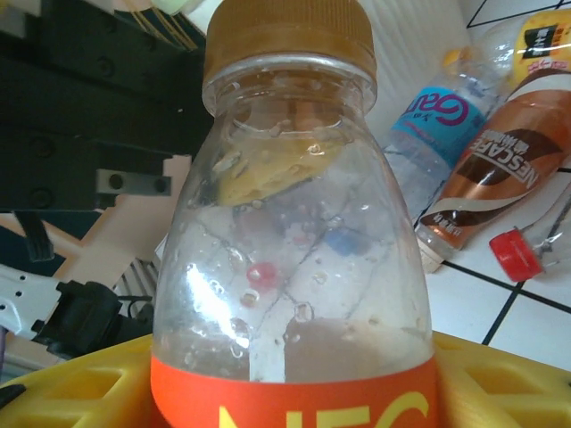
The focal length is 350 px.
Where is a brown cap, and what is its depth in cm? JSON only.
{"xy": [246, 28], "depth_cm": 7.3}
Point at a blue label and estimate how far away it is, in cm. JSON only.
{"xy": [439, 118], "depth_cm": 28.2}
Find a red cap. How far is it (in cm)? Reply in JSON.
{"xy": [516, 258], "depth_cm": 21.2}
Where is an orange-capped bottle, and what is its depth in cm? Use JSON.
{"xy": [292, 316], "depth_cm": 6.0}
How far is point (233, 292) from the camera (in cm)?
6.2
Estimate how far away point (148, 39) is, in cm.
12.9
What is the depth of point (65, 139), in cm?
10.8
